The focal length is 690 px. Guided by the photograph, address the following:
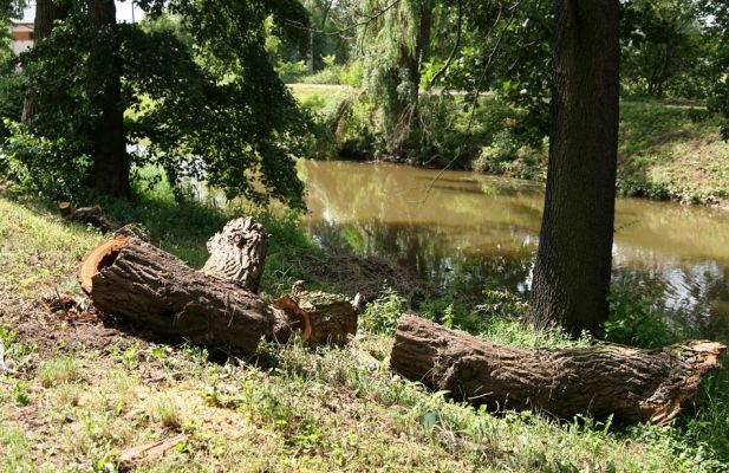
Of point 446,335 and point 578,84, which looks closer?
point 446,335

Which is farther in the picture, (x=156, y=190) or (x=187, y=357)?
(x=156, y=190)

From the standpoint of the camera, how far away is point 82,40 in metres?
10.9

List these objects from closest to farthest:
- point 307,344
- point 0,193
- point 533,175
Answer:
point 307,344, point 0,193, point 533,175

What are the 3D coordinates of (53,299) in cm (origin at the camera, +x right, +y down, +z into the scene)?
(-255, 52, 562)

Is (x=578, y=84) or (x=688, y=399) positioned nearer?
(x=688, y=399)

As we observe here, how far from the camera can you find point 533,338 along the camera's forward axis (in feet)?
23.3

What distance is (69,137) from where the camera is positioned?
35.6 ft

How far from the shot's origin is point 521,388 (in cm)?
554

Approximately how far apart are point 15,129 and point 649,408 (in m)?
10.2

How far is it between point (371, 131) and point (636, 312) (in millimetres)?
23597

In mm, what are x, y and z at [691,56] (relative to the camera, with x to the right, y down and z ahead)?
(4708, -2592, 9867)

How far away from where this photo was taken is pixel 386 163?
29.2 m

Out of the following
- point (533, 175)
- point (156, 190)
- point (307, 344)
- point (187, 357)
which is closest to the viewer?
point (187, 357)

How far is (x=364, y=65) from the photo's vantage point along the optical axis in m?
26.8

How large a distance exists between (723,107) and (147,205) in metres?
9.83

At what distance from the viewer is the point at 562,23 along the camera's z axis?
7195 mm

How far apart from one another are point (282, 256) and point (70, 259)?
12.9ft

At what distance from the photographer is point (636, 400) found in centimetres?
549

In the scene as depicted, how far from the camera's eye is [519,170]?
25719 mm

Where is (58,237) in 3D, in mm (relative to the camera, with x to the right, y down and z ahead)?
(-3533, 7, 7918)

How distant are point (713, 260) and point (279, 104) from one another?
968cm

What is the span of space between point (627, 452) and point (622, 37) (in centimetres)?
582
